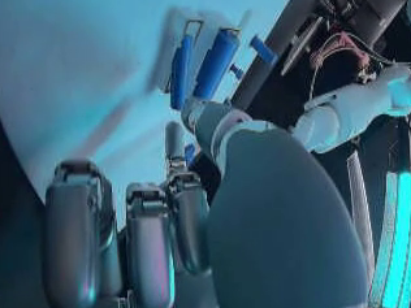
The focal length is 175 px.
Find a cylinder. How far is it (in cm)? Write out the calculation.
Position in the image: (220, 64)
Opposite edges: (204, 58), (228, 69)
Size in the image = sqrt((228 - 204)^2 + (69 - 58)^2) = 26 px
True size: about 2.3 cm
Distance from the camera = focal length * true size / size in the image = 175 * 2.3 / 26 = 15.5 cm
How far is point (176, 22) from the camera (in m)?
0.105
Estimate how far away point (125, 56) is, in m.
0.094
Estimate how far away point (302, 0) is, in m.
0.326
